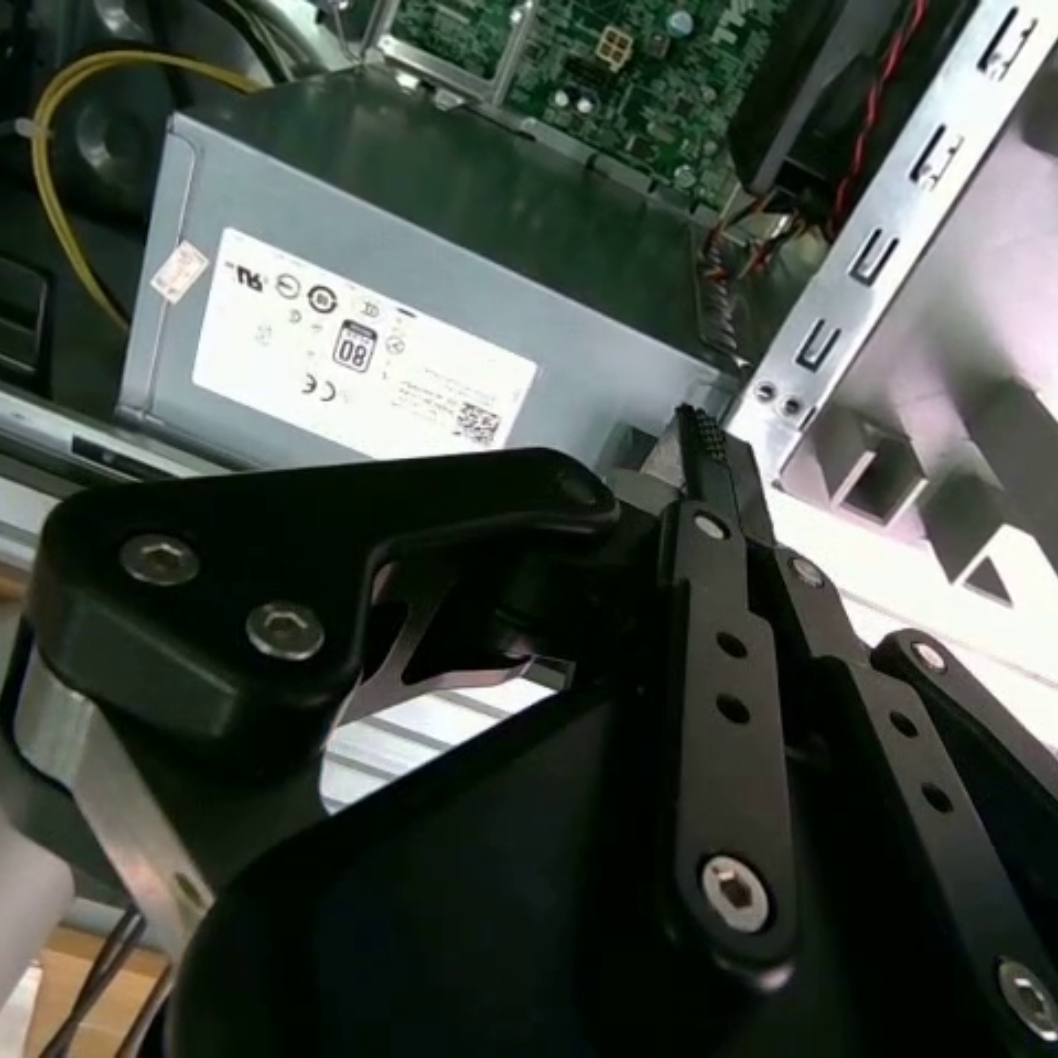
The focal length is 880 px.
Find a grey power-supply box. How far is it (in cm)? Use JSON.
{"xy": [384, 276], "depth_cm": 20.2}
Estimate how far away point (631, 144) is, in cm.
31.5
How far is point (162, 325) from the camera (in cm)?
21.0
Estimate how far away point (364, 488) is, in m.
0.100
